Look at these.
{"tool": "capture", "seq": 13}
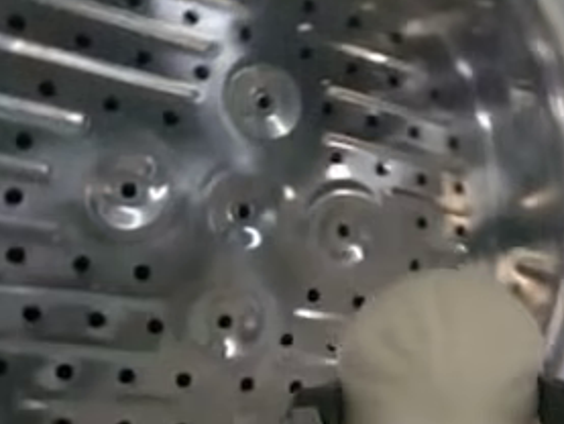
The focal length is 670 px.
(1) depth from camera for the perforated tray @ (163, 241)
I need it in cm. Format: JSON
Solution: {"result_cm": 31.2}
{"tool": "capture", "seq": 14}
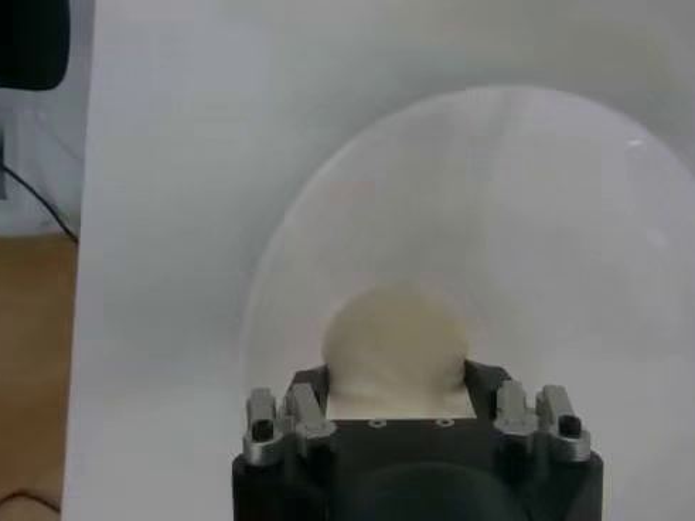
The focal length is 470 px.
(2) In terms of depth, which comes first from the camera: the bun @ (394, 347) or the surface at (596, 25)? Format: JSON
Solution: {"result": "bun @ (394, 347)"}
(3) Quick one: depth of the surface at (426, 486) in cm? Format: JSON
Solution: {"result_cm": 12.8}
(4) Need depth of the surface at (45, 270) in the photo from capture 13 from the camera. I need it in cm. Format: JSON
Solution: {"result_cm": 30.0}
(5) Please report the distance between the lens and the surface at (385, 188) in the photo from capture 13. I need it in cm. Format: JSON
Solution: {"result_cm": 34.1}
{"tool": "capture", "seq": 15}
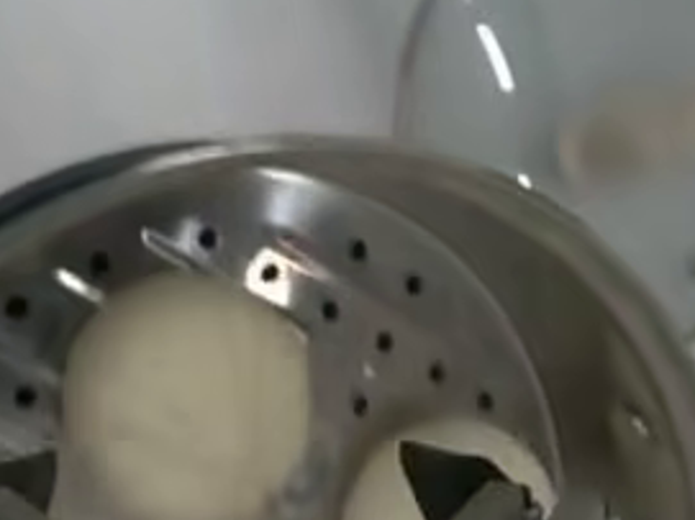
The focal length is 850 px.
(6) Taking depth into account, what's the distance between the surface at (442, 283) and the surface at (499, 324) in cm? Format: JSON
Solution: {"result_cm": 2.8}
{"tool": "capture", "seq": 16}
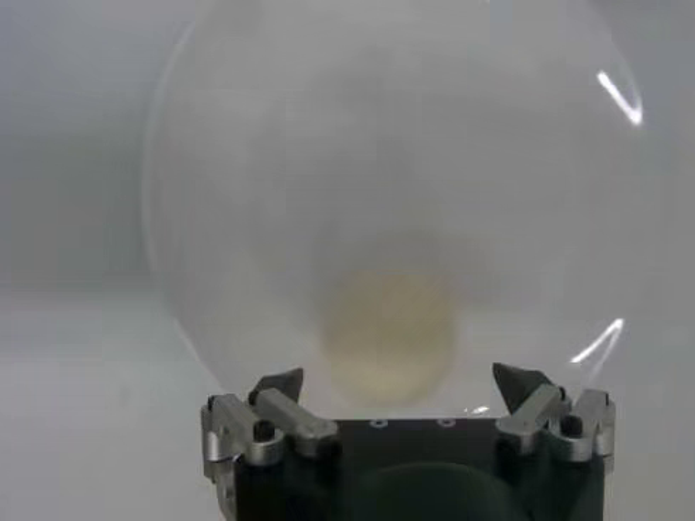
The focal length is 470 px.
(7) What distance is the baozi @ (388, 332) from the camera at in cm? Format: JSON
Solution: {"result_cm": 29.3}
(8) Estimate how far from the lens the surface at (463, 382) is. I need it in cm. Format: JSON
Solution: {"result_cm": 30.5}
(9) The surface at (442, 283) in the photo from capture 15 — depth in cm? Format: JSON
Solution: {"result_cm": 30.3}
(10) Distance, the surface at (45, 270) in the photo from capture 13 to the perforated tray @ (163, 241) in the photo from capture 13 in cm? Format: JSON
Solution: {"result_cm": 4.8}
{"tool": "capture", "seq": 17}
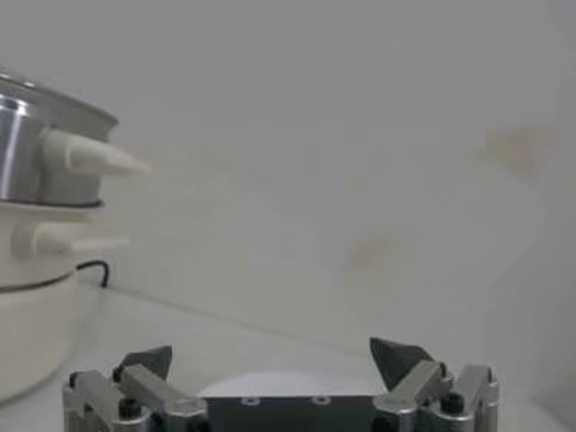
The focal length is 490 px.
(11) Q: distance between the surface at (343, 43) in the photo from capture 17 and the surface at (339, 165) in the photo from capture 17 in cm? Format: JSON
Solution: {"result_cm": 16.4}
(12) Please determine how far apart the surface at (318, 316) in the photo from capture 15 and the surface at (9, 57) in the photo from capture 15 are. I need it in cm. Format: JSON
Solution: {"result_cm": 20.4}
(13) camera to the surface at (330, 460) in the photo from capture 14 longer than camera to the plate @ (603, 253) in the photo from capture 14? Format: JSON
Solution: {"result": false}
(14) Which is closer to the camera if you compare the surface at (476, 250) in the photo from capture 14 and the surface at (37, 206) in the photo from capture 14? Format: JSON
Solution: {"result": "surface at (476, 250) in the photo from capture 14"}
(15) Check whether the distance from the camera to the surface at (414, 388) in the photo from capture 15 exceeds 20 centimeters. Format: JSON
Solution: {"result": true}
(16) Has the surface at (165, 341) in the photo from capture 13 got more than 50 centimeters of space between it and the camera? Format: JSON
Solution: {"result": false}
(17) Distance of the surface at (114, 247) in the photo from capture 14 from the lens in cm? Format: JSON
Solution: {"result_cm": 26.5}
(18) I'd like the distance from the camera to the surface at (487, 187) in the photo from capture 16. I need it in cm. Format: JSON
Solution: {"result_cm": 29.8}
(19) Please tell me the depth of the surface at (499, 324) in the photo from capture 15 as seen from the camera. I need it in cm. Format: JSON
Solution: {"result_cm": 31.4}
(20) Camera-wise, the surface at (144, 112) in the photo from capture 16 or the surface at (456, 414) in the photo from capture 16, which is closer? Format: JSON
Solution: {"result": "surface at (144, 112) in the photo from capture 16"}
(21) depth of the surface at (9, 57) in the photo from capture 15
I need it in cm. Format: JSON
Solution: {"result_cm": 37.0}
